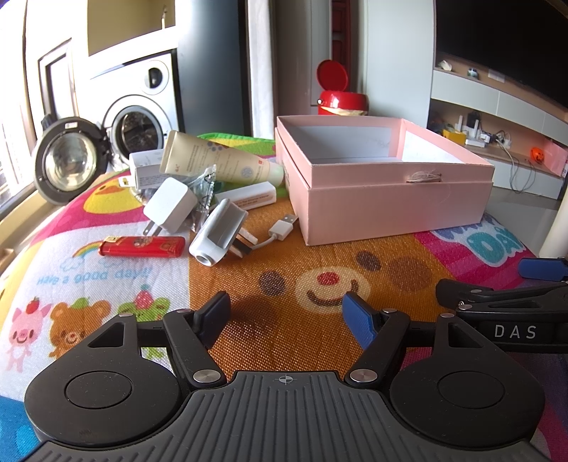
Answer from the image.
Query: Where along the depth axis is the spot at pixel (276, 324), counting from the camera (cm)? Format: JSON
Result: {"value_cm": 15.4}
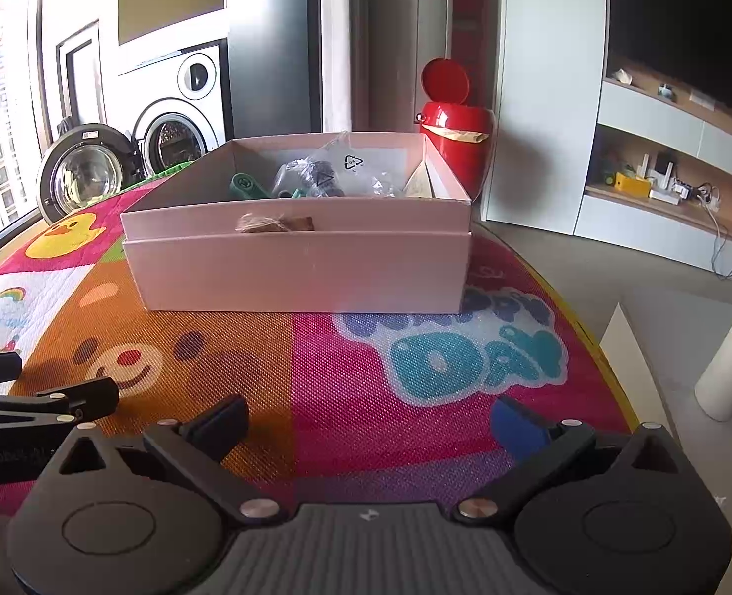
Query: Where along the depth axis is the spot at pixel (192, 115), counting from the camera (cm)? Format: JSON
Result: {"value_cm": 119.3}
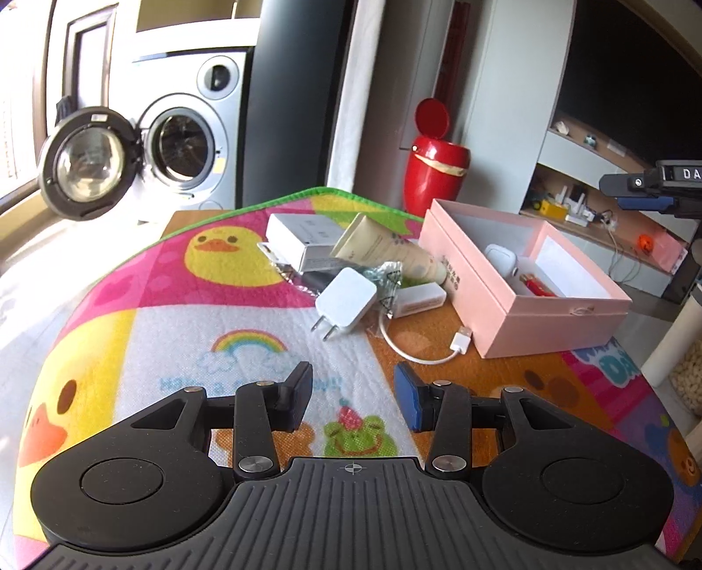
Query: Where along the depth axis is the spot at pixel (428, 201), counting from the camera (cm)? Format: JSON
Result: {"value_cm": 128.4}
